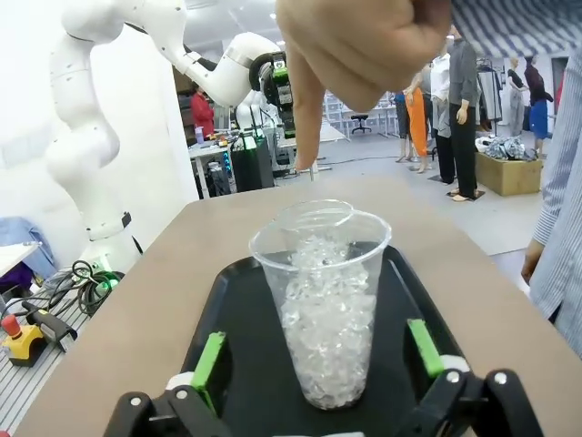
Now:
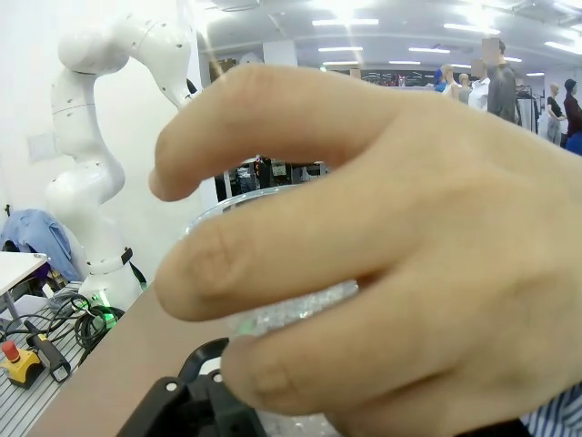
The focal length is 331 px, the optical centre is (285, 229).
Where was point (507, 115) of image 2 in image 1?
[470, 85]
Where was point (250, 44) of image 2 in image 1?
[209, 42]
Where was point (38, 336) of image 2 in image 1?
[39, 311]
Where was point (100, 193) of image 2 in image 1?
[99, 155]
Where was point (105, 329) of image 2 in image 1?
[108, 292]
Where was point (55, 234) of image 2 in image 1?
[35, 238]
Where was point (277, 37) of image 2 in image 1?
[237, 32]
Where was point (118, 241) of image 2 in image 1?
[118, 205]
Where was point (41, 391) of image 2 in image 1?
[46, 366]
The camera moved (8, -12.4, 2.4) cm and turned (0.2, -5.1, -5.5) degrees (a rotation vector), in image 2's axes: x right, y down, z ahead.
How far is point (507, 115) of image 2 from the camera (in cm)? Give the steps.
Match in image 1: (470, 85)
Lens distortion: too large to triangulate
Depth ≈ 232.7 cm
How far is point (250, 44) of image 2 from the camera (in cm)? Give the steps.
Match in image 1: (209, 42)
Lens distortion: too large to triangulate
Depth ≈ 511.1 cm
